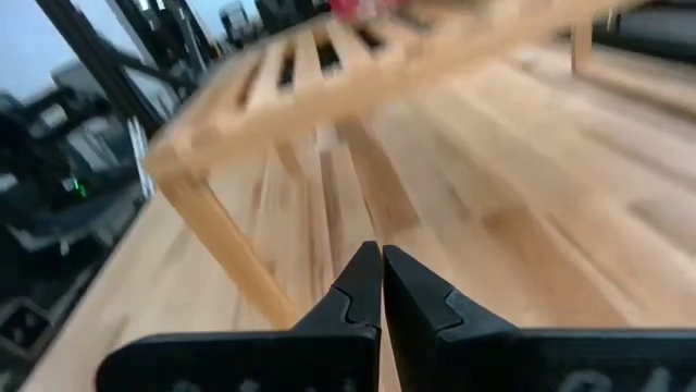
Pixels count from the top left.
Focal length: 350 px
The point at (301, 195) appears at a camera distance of 17.3 in.
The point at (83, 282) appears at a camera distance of 85.0 in.
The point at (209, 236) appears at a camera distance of 7.7 in.
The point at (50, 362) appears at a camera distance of 13.7 in.
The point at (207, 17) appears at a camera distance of 119.3 in.
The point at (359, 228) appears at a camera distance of 13.7 in.
